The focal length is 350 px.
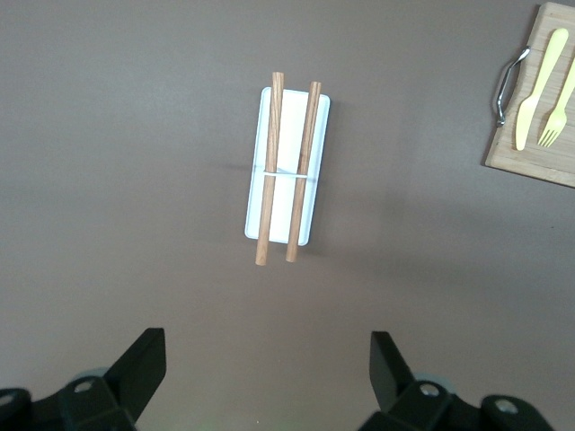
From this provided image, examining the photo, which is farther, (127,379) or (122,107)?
(122,107)

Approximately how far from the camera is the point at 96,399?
0.325 feet

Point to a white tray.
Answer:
[319, 118]

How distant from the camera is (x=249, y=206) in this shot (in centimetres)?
56.5

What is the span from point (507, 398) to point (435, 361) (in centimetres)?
59.0

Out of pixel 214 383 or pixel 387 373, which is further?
pixel 214 383

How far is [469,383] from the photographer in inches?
24.57

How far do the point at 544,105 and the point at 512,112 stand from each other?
4.5 cm

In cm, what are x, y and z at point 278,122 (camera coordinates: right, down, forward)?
(-1.4, -11.8, 42.4)

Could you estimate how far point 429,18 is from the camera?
0.511m

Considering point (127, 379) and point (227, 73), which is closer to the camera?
point (127, 379)

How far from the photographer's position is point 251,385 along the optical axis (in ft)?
2.087

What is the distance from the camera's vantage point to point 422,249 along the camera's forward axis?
1.898ft

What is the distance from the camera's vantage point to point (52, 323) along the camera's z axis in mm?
620

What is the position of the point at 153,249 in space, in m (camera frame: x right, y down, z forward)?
(-0.233, 0.051, 0.590)

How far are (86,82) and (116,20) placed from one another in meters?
0.104

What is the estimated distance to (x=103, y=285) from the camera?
0.604 m

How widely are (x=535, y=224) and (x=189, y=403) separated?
0.685 m
